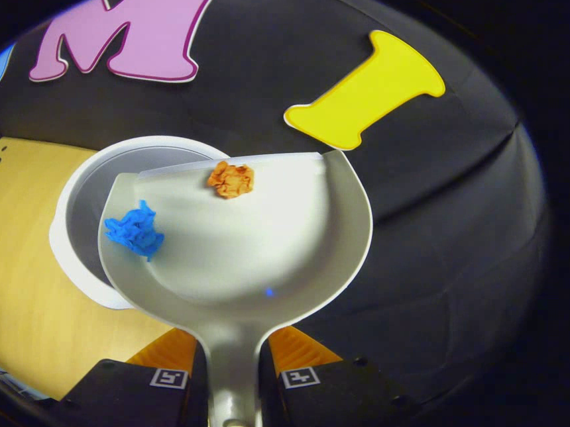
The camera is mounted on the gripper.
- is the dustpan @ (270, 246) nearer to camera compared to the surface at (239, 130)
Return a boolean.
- True
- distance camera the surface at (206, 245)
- Around 14.8cm.
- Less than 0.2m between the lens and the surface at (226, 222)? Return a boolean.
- True
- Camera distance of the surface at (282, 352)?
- Looks like 8.7cm.
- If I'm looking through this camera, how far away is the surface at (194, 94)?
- The camera is 18.7cm from the surface at (194, 94).
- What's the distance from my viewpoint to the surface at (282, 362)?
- 7.8cm.
